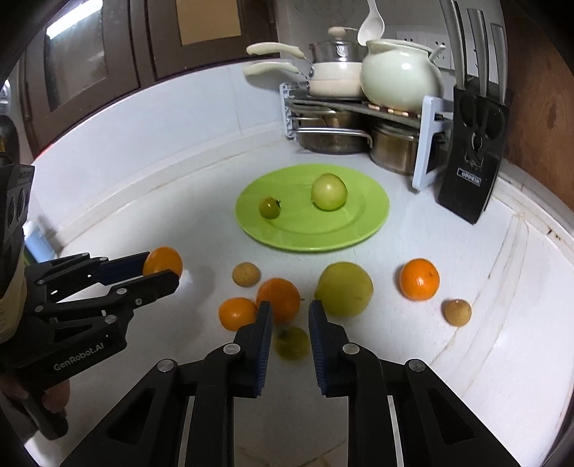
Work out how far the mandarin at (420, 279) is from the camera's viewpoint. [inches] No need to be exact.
Its depth is about 7 in.

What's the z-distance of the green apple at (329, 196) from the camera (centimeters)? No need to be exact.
28 cm, roughly.

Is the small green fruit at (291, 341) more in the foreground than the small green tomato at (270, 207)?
Yes.

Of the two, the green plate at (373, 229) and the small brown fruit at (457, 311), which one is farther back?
The green plate sits farther back.

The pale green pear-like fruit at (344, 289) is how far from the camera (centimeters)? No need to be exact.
Roughly 17 cm from the viewpoint.

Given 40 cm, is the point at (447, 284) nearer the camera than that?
Yes.

